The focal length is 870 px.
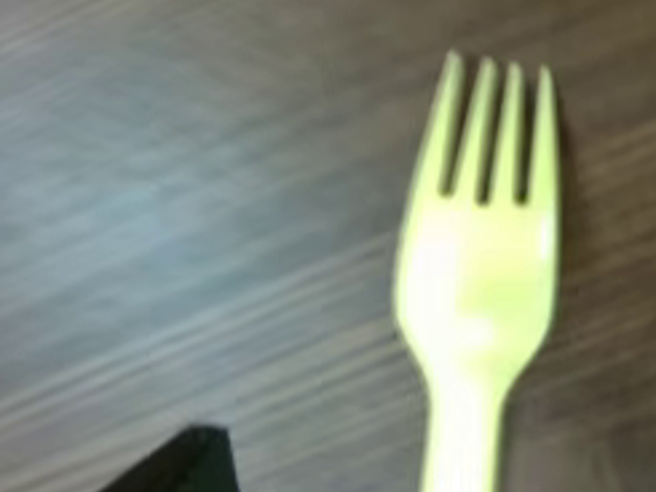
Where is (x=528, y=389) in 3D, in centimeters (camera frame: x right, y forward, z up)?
(3.7, 15.7, -2.6)

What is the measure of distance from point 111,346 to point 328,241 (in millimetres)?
49

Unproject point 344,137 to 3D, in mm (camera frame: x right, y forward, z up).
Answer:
(3, 162, 20)

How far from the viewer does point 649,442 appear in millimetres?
151

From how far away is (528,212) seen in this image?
148 mm

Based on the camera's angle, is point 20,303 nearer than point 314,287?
No

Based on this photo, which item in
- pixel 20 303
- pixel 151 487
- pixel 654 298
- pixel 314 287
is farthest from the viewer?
pixel 20 303

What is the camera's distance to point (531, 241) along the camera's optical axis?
0.482ft

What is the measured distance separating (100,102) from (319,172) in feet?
0.152

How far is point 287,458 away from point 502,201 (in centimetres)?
6.5

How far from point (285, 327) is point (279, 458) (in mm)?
25

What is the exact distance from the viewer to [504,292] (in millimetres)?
148

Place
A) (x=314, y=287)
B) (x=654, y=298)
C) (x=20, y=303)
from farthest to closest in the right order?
(x=20, y=303) > (x=314, y=287) > (x=654, y=298)

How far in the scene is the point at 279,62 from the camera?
16.5cm

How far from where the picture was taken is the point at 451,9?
153 millimetres

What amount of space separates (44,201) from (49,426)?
0.045 m

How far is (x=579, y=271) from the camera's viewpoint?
151 mm

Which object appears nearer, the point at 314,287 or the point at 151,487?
the point at 151,487

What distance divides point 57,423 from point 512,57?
0.115 m

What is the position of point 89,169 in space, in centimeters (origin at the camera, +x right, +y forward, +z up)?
(-4.5, 18.0, 1.5)

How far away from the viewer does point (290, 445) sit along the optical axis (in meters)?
0.173

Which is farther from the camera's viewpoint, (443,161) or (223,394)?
(223,394)

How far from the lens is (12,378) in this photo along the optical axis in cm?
19.1
